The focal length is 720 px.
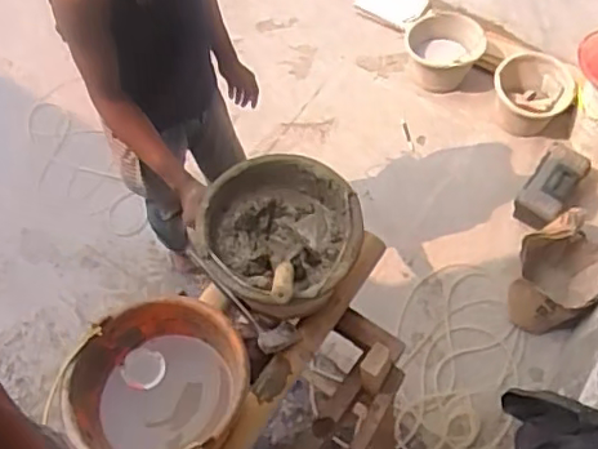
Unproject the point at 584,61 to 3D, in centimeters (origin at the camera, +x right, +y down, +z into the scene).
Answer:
(89.7, -51.3, 230.9)

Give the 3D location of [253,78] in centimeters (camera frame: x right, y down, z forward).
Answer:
(-11.3, -36.0, 178.3)

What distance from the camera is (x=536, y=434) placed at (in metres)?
1.528

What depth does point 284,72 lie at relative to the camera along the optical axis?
8.681 feet

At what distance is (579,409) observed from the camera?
5.036ft

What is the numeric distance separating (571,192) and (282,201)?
1425 mm

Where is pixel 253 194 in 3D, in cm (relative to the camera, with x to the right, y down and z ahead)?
(-8.0, -5.3, 126.0)

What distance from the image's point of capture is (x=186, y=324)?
1.154 metres

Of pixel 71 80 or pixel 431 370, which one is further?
pixel 71 80

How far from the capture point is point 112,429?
1.129 metres

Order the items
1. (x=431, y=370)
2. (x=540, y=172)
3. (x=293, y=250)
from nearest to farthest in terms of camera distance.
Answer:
(x=293, y=250)
(x=431, y=370)
(x=540, y=172)

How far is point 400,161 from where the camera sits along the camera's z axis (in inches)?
98.58

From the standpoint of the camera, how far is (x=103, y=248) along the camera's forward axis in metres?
2.324

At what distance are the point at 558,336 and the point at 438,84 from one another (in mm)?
958

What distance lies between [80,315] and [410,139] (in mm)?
1249

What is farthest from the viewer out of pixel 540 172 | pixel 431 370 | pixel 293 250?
pixel 540 172

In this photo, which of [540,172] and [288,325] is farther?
[540,172]

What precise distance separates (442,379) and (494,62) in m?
1.122

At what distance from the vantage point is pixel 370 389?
4.251ft

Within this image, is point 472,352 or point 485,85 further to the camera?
point 485,85

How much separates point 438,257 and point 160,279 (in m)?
0.885

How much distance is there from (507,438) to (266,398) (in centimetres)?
110.0

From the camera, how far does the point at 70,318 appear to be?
7.251 ft
